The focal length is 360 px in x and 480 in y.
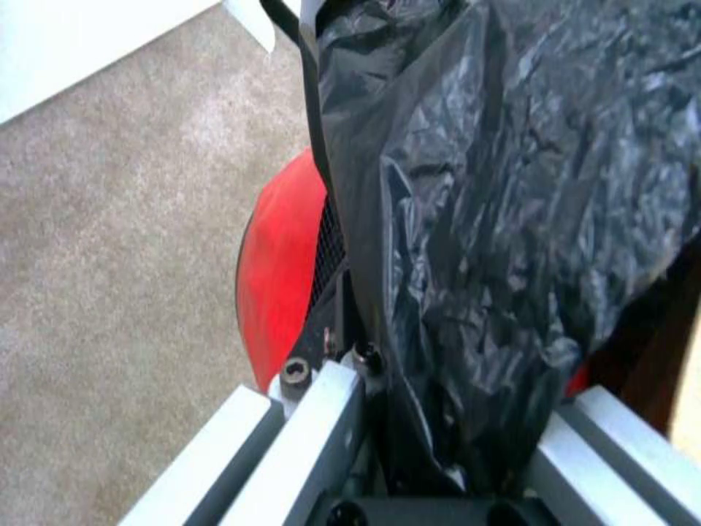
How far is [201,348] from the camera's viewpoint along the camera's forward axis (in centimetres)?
51.2

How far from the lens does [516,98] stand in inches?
3.04

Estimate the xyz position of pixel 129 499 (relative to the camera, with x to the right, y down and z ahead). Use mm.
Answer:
(-242, 198, 389)

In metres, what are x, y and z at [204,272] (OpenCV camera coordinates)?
(-0.229, 0.015, 0.563)

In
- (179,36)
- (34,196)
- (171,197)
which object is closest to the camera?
(34,196)

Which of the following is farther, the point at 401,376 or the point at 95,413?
the point at 95,413

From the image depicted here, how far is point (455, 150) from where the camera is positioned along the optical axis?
80 mm

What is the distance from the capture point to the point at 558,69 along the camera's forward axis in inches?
3.02

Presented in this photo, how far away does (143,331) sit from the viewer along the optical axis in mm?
474

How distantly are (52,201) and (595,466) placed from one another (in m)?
0.606

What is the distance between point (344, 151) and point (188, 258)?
52.5 cm

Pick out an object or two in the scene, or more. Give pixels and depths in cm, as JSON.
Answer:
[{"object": "liner", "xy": [497, 220], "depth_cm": 7.5}]

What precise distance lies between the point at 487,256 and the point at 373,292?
26 mm

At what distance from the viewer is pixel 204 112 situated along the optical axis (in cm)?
70.4

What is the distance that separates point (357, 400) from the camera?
0.279ft

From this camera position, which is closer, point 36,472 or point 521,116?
point 521,116

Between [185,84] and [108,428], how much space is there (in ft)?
1.647

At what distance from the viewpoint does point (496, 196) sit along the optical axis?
0.250ft
